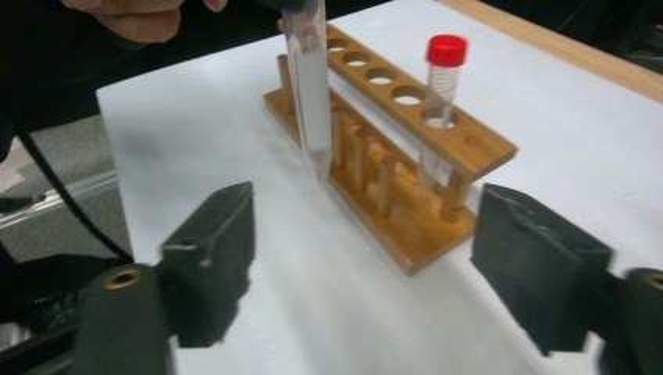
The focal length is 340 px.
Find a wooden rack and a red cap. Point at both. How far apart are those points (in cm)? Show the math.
Wooden rack: at (419, 222), depth ≈ 24.5 cm
Red cap: at (447, 46), depth ≈ 17.7 cm
Difference across the image ≈ 10.0 cm
Depth difference = 24.5 − 17.7 = 6.8 cm
Distance = √(difference across the image² + depth difference²) = √(10.0² + 6.8²) = 12.1 cm
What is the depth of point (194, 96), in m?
0.396
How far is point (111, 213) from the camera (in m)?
1.107
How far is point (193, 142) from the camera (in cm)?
34.1
